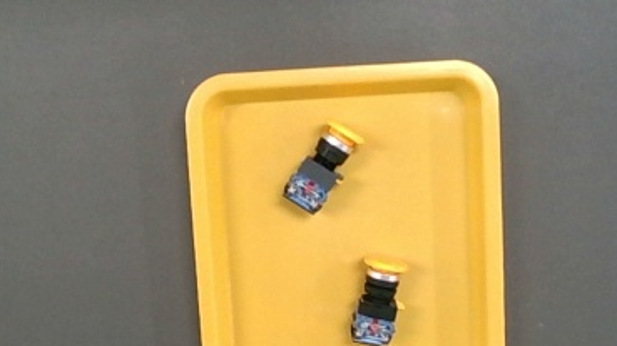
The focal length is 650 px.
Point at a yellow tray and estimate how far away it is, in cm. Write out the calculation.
Location: (417, 201)
Edge pixels: (197, 264), (500, 248)
Size in pixels = sqrt((500 - 197)^2 + (264 - 248)^2) = 303 px
Real size: about 26.4 cm
Depth = focal length * real size / size in pixels = 650 * 26.4 / 303 = 56.6 cm
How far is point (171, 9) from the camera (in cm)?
57.9
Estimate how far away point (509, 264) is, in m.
0.582
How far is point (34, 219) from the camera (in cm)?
60.5
